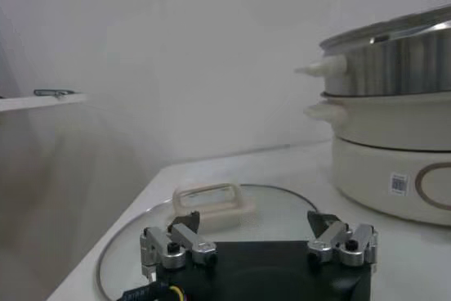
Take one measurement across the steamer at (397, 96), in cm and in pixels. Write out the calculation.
True span ~ 20.5 cm
Endpoints: (397, 18), (397, 217)
Span in the image = 217 - 18 = 199 px
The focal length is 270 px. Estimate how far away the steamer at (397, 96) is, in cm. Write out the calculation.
Depth = focal length * true span / span in the image = 270 * 20.5 / 199 = 27.8 cm
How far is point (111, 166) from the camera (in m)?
0.742
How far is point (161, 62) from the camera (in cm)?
66.5
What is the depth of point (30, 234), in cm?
80.6
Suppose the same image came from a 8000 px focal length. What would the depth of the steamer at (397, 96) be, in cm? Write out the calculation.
Depth = focal length * true span / span in the image = 8000 * 20.5 / 199 = 824.1 cm
